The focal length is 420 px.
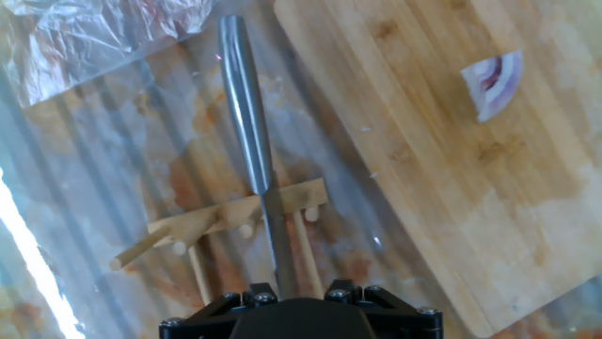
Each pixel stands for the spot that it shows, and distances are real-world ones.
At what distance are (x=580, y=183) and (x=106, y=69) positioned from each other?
0.414 metres

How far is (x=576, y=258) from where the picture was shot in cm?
36.0

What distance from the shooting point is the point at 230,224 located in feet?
1.200

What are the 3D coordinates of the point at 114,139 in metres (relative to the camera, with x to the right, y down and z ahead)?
(-0.169, -0.032, 0.379)

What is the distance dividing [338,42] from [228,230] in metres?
0.187

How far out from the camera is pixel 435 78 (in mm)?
349

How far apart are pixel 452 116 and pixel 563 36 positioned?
0.108 meters

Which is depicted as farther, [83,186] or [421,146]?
[83,186]

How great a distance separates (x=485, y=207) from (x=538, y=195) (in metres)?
0.044

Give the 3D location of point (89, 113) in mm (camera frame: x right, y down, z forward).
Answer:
(-190, -55, 378)

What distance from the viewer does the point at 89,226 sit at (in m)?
0.386

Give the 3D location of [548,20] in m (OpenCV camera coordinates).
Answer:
(0.197, -0.125, 0.343)

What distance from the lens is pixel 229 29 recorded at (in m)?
0.276

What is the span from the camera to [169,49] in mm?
371

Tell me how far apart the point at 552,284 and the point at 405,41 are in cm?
24.0

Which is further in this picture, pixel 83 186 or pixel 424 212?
pixel 83 186

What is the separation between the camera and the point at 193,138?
1.235 feet

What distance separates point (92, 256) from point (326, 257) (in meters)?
0.213

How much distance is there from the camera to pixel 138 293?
15.35 inches

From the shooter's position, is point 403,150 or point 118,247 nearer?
point 403,150

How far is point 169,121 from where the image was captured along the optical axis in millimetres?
376
